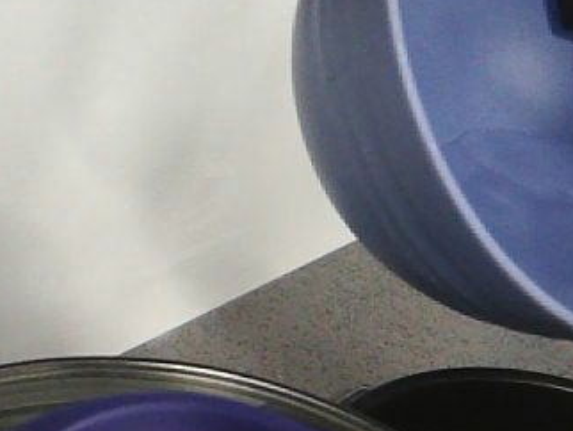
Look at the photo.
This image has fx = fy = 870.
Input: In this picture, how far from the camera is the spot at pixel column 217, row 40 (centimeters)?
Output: Somewhere near 43.6 centimeters.
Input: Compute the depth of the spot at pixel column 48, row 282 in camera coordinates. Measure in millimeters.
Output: It's roughly 428 millimeters from the lens.
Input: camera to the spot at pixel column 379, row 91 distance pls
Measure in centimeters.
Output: That's 19.3 centimeters.
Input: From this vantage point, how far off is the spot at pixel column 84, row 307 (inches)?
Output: The camera is 18.0 inches from the spot at pixel column 84, row 307.
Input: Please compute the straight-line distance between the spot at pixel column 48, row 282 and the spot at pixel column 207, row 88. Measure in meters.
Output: 0.127 meters or so.
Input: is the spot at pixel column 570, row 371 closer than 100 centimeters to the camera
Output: yes
